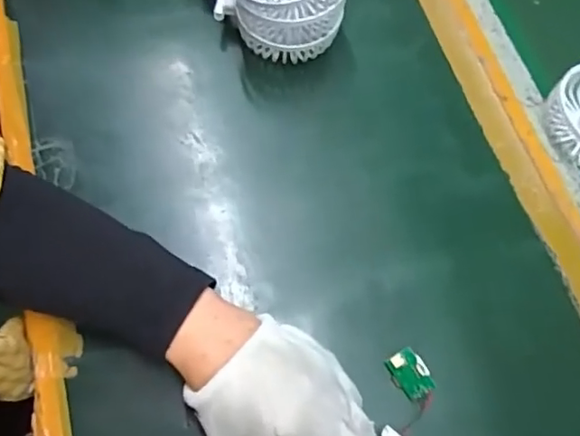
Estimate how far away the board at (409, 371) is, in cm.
37.4
